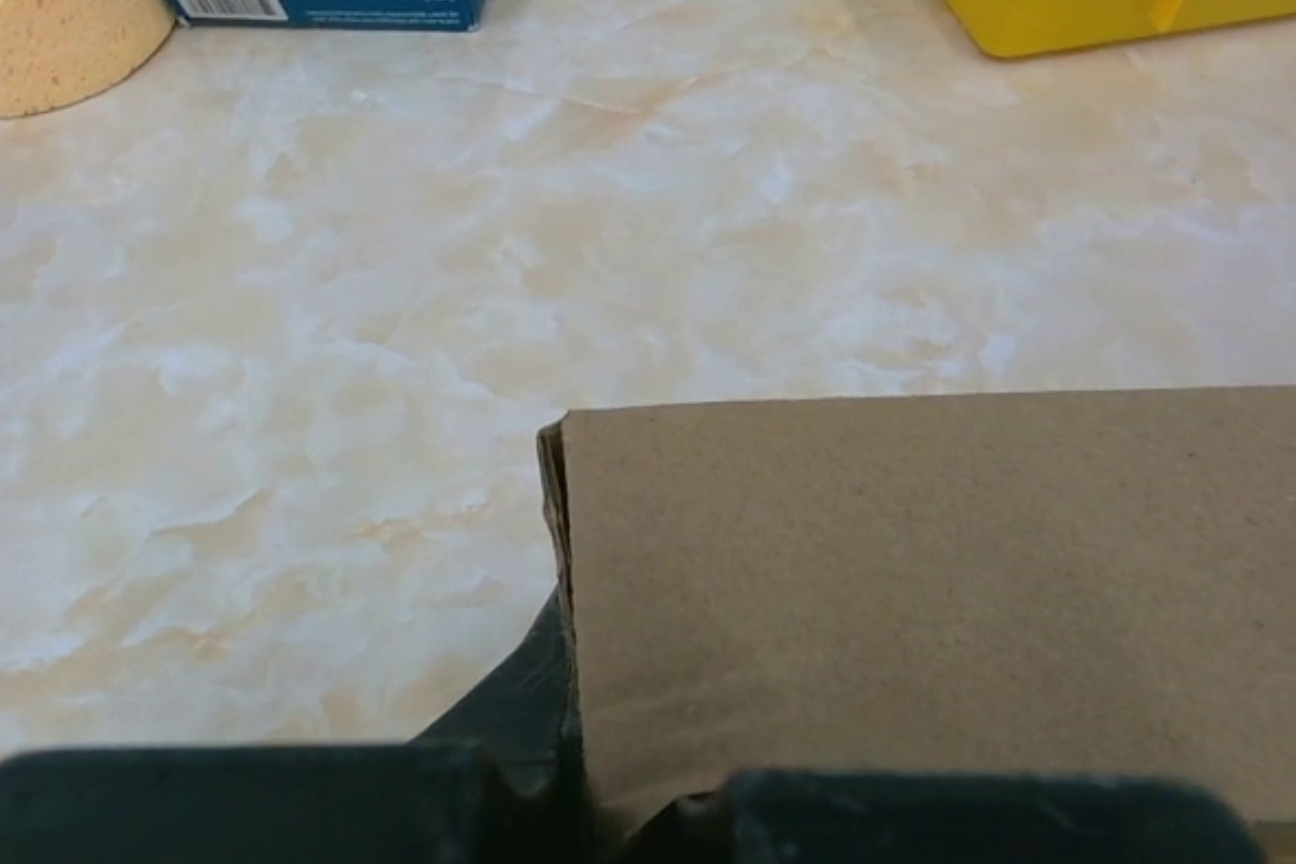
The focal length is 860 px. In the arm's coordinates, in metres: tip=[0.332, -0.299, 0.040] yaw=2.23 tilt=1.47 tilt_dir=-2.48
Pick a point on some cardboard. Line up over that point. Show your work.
Cardboard: at (987, 581)
Where the gripper would land: (618, 665)
Gap right in the picture ≈ 0.040 m
Gap up in the picture ≈ -0.026 m (measured in the arm's xy plane; from this camera angle, the point appears above the landing spot)
Picture right, in the arm's axes = (cos(yaw), sin(yaw)) = (cos(2.23), sin(2.23)) = (-0.612, 0.790)
Picture up, in the arm's axes = (-sin(yaw), cos(yaw)) = (-0.790, -0.612)
Move = gap right × picture right + gap up × picture up = 0.040 × (-0.612, 0.790) + (-0.026) × (-0.790, -0.612) = (-0.004, 0.048) m
New position = tip + move = (0.332, -0.299) + (-0.004, 0.048) = (0.328, -0.251) m
Distance to move = √((-0.004)² + 0.048²) = 0.048 m
Already lined up (within 0.02 m)? 0.048 ≥ 0.02, so no
